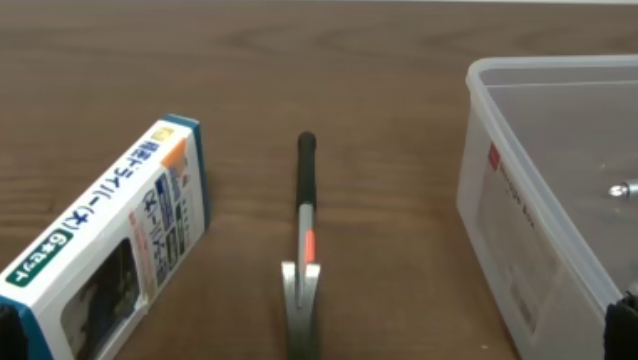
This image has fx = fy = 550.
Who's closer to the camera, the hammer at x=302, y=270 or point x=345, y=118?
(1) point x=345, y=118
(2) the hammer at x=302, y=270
2

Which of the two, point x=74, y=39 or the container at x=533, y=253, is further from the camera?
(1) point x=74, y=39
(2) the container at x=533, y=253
1

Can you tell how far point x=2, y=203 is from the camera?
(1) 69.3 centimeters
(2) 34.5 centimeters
2

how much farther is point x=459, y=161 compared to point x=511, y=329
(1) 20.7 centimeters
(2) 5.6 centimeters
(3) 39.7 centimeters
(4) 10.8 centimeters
4

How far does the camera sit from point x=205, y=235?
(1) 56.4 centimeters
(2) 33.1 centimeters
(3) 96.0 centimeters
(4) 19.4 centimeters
2

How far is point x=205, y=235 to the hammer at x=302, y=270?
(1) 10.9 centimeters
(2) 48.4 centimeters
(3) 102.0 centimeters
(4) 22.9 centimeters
1

